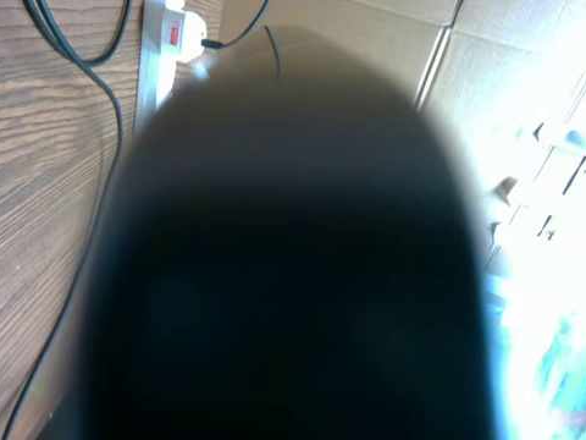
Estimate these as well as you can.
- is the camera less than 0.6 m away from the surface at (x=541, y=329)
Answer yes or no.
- no
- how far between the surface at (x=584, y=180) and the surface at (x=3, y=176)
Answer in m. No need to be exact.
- 1.08 m
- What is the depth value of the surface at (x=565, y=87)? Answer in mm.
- 828 mm
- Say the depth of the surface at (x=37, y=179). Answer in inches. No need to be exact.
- 12 in
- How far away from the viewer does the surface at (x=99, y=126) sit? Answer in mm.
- 380 mm
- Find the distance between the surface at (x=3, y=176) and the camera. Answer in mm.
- 262 mm
